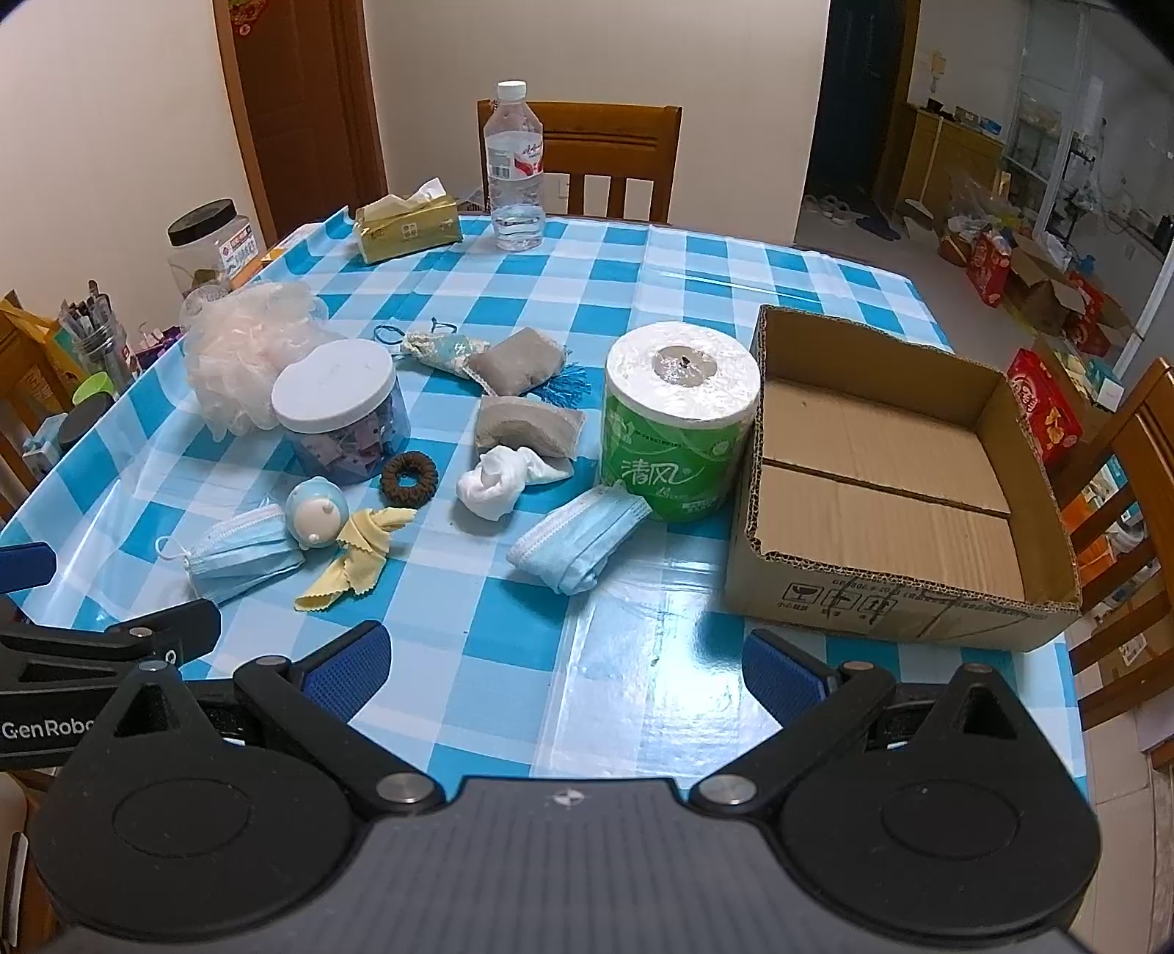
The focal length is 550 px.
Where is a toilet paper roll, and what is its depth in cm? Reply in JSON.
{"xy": [678, 418], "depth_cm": 29.8}
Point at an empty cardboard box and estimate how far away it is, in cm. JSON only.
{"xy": [880, 470], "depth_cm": 38.4}
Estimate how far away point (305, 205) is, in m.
1.965
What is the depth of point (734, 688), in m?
0.296
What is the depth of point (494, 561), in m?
0.354
